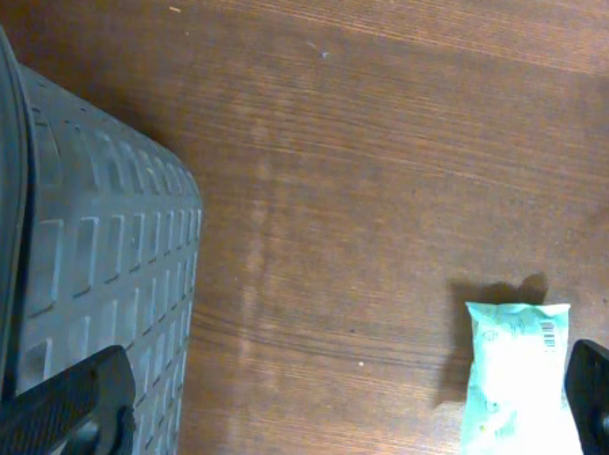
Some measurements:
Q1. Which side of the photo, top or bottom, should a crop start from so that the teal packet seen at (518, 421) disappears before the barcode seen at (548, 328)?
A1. bottom

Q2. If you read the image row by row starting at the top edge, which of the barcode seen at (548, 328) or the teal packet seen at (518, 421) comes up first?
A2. the barcode

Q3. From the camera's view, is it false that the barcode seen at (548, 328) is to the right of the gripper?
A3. no

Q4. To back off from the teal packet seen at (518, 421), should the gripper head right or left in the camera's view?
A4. left

